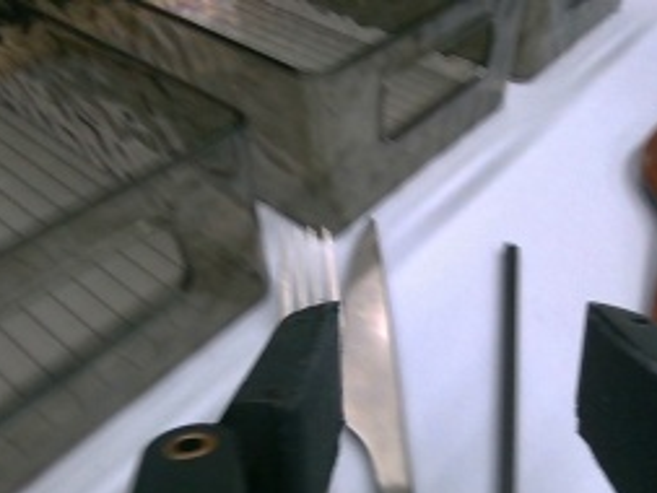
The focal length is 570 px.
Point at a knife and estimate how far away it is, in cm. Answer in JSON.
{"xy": [372, 382], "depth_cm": 19.9}
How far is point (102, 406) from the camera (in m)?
0.180
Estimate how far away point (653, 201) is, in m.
0.275
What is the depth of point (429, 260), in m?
0.244
